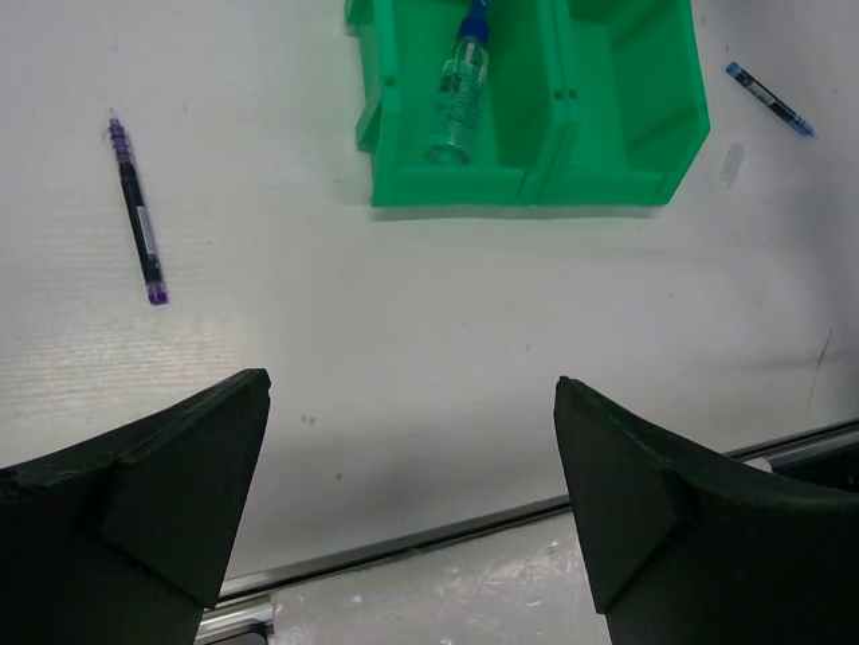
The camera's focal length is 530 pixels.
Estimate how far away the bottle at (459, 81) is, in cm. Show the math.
Physical size ≈ 2.9 cm
Edge pixels: (442, 78), (482, 86)
Size in pixels = √((482 - 442)² + (86 - 78)²) = 41 px
Distance = focal length · physical size / size in pixels = 530 · 2.9 / 41 = 37.5 cm
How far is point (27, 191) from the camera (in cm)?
29.8
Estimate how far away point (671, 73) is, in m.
0.39
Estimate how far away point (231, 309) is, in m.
0.33
